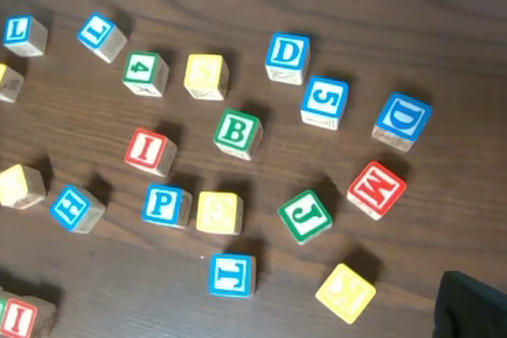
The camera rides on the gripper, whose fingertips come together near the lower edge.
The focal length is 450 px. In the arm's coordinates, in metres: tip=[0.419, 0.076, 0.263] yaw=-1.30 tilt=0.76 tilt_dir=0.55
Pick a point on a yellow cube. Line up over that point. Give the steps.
Yellow cube: pixel (346, 293)
Spot straight below the gripper: (286, 305)
Offset right in the image ≈ 0.044 m
Offset up in the image ≈ 0.009 m
Image right, in the arm's axes = (cos(yaw), sin(yaw)) = (cos(-1.30), sin(-1.30)) = (0.267, -0.964)
Image up, in the arm's axes = (-sin(yaw), cos(yaw)) = (0.964, 0.267)
Move = offset right * image right + offset up * image up = 0.044 * (0.267, -0.964) + 0.009 * (0.964, 0.267) = (0.020, -0.040) m
Target = tip + move = (0.419, 0.076) + (0.020, -0.040) = (0.439, 0.036) m
Distance to move = sqrt(0.020^2 + (-0.040)^2) = 0.045 m
Lined up before moving (within 0.02 m)? 0.045 >= 0.02, so no
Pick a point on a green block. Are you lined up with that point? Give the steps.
Green block: pixel (304, 215)
Spot straight below the gripper: (286, 305)
Offset right in the image ≈ 0.019 m
Offset up in the image ≈ 0.063 m
Image right, in the arm's axes = (cos(yaw), sin(yaw)) = (cos(-1.30), sin(-1.30)) = (0.267, -0.964)
Image up, in the arm's axes = (-sin(yaw), cos(yaw)) = (0.964, 0.267)
Move = offset right * image right + offset up * image up = 0.019 * (0.267, -0.964) + 0.063 * (0.964, 0.267) = (0.066, -0.001) m
Target = tip + move = (0.419, 0.076) + (0.066, -0.001) = (0.485, 0.075) m
Distance to move = sqrt(0.066^2 + (-0.001)^2) = 0.066 m
Lined up (within 0.02 m)? 0.066 >= 0.02, so no
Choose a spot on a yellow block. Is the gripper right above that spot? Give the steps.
Yellow block: pixel (204, 65)
Spot straight below the gripper: (286, 305)
Offset right in the image ≈ -0.056 m
Offset up in the image ≈ 0.195 m
Image right, in the arm's axes = (cos(yaw), sin(yaw)) = (cos(-1.30), sin(-1.30)) = (0.267, -0.964)
Image up, in the arm's axes = (-sin(yaw), cos(yaw)) = (0.964, 0.267)
Move = offset right * image right + offset up * image up = -0.056 * (0.267, -0.964) + 0.195 * (0.964, 0.267) = (0.173, 0.106) m
Target = tip + move = (0.419, 0.076) + (0.173, 0.106) = (0.592, 0.182) m
Distance to move = sqrt(0.173^2 + 0.106^2) = 0.203 m
Lined up (within 0.02 m)? 0.203 >= 0.02, so no
